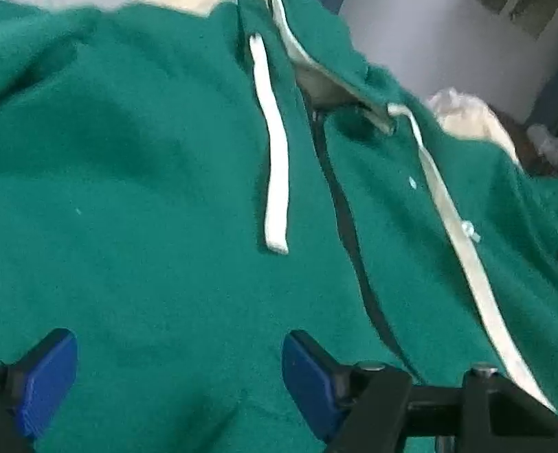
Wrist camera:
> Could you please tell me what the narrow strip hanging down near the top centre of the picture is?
It is a flat white drawstring.
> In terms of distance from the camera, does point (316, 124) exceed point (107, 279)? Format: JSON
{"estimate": true}
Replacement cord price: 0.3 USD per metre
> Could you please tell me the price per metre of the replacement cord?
The replacement cord costs 0.3 USD per metre.
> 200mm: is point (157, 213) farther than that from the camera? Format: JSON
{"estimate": true}
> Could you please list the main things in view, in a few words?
Green garment, white drawstrings, gripper fingers
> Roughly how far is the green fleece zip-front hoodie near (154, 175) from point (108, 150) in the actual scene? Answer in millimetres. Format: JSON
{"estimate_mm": 28}
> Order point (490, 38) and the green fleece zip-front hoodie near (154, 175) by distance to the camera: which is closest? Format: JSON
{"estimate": "green fleece zip-front hoodie near (154, 175)"}
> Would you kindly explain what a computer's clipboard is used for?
A clipboard temporarily holds copied or cut data so that it can be pasted elsewhere.
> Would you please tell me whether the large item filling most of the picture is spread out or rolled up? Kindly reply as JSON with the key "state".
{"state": "spread out"}
